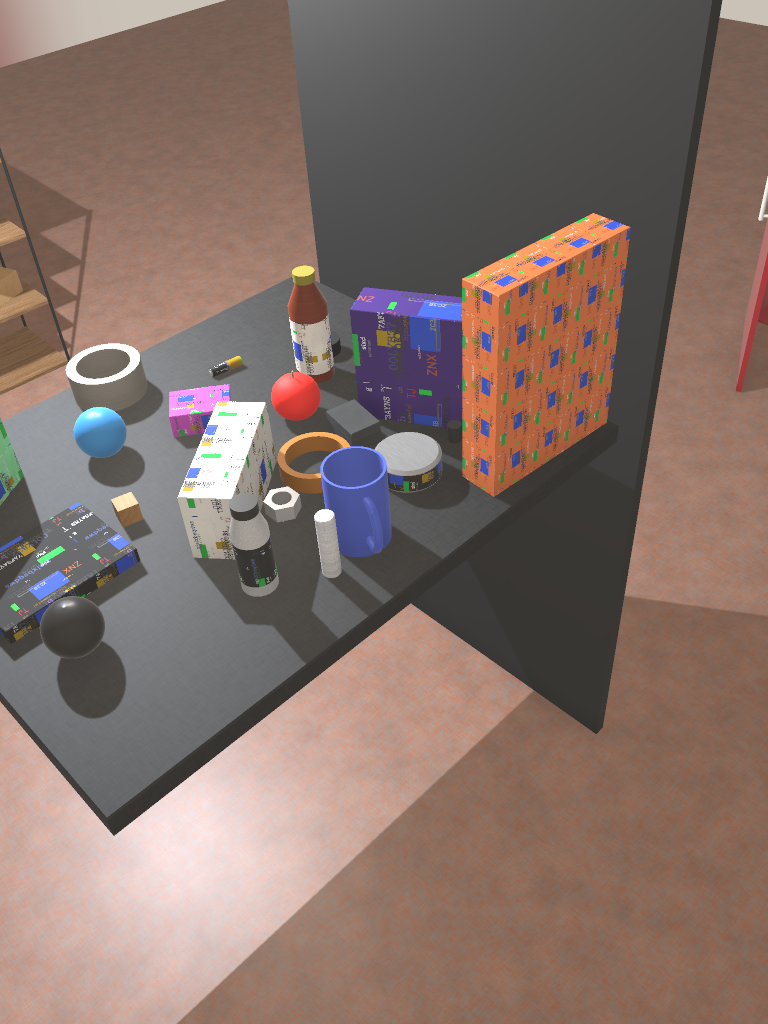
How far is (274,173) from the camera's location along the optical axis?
376.3cm

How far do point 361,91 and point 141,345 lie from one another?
1.67 metres

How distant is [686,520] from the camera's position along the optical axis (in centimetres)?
216.9

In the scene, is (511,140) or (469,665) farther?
(469,665)

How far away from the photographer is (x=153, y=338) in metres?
2.89

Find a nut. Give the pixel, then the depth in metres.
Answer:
[285, 499], 1.164 metres

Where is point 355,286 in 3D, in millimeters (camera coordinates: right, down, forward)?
(-48, -379, 1595)

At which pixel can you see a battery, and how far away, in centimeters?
[225, 366], 138.3 centimeters

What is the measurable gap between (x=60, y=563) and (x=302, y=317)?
1.508ft

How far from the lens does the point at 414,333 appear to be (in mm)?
1178

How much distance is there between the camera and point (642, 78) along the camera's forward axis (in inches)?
40.43

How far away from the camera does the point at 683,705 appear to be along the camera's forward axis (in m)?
1.80

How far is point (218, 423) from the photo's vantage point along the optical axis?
3.742 ft

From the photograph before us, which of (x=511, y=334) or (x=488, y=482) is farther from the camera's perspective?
(x=488, y=482)

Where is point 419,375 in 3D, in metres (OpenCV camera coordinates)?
(0.046, -0.175, 1.218)

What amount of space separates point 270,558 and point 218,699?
164 millimetres

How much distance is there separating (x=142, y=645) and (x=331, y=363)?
52.4 cm

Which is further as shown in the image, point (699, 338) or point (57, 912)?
point (699, 338)

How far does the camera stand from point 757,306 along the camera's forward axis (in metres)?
2.35
